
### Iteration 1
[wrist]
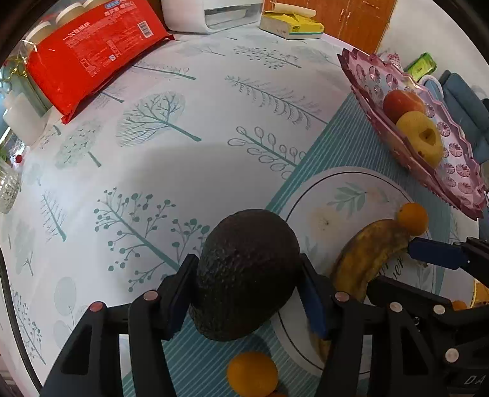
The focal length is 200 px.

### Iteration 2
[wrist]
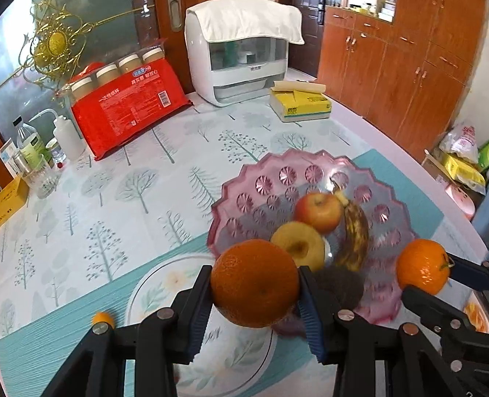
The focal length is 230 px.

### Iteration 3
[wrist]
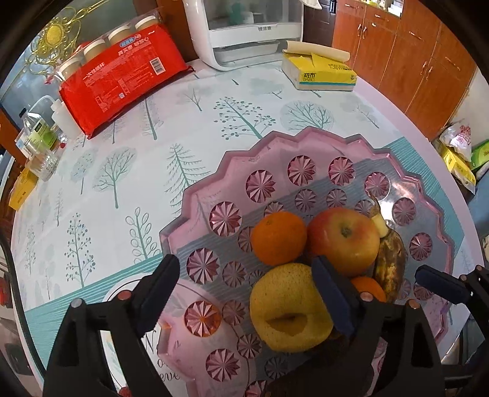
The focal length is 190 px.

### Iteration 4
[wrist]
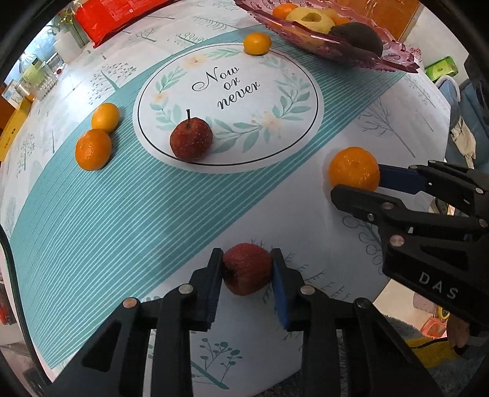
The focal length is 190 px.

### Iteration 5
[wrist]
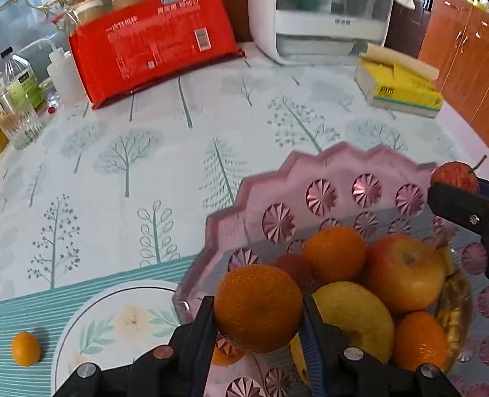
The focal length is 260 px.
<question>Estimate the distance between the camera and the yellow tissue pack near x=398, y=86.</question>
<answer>approximately 32.2 centimetres</answer>
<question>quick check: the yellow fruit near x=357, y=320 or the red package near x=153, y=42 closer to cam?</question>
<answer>the yellow fruit</answer>
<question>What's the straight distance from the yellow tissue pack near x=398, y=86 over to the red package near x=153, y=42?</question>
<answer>approximately 39.3 centimetres</answer>
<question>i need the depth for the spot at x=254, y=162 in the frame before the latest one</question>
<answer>approximately 14.4 centimetres</answer>
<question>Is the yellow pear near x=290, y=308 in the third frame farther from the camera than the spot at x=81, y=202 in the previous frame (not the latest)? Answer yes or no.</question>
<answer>no</answer>
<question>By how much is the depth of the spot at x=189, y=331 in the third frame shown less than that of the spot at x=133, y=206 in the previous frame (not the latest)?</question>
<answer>2.7 centimetres</answer>
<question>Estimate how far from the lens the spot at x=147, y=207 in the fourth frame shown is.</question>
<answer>approximately 13.5 centimetres</answer>
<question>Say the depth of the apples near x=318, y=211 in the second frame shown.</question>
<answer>approximately 27.7 centimetres</answer>
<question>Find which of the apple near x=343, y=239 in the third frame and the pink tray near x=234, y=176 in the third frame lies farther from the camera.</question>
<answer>the pink tray</answer>
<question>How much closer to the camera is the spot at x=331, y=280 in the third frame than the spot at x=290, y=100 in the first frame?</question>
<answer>13.0 centimetres</answer>
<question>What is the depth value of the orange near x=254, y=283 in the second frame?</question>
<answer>approximately 9.1 centimetres</answer>
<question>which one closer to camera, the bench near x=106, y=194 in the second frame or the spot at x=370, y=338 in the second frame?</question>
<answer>the spot at x=370, y=338 in the second frame</answer>
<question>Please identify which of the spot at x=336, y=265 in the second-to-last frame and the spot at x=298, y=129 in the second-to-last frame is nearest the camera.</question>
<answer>the spot at x=336, y=265 in the second-to-last frame</answer>
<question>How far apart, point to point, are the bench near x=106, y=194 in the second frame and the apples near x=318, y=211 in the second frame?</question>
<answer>approximately 38.9 centimetres</answer>
